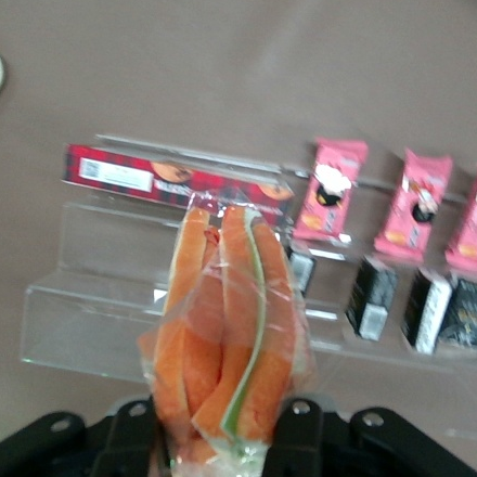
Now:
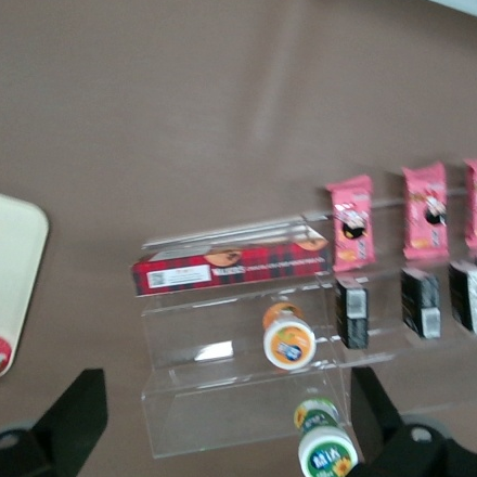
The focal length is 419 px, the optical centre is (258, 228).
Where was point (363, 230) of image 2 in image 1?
[339, 200]
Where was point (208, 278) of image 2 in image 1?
[148, 188]
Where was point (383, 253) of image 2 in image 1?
[353, 236]
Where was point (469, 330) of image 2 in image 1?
[412, 345]
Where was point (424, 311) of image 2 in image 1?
[369, 307]
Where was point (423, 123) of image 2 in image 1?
[448, 110]
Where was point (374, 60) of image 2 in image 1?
[421, 20]
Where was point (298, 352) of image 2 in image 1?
hidden
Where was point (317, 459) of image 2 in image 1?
hidden
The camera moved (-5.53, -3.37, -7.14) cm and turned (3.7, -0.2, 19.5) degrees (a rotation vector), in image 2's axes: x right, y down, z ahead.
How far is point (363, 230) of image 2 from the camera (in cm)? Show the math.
In image 1: (339, 200)
Lens distortion: small
Corrected for the turn = (339, 200) rotated by (-3.7, 0.2, -19.5) degrees = (331, 201)
Disparity in x = 331 - 363 = -32 px
Pixels from centre = 331 - 258 = 73 px
Depth = (focal length * move right - pixels from centre * move ahead) / disparity = (419 * (-5.53) - 73 * (-7.14)) / (-32) = (-2317.07 - (-521.22)) / (-32) = -1795.85 / (-32) = 56.1 cm
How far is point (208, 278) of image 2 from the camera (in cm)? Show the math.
In image 1: (148, 188)
Lens distortion: small
Corrected for the turn = (148, 188) rotated by (-3.7, 0.2, -19.5) degrees = (147, 253)
Disparity in x = 147 - 208 = -61 px
Pixels from centre = 147 - 258 = -111 px
Depth = (focal length * move right - pixels from centre * move ahead) / disparity = (419 * (-5.53) - (-111) * (-7.14)) / (-61) = (-2317.07 - 792.54) / (-61) = -3109.61 / (-61) = 51.0 cm
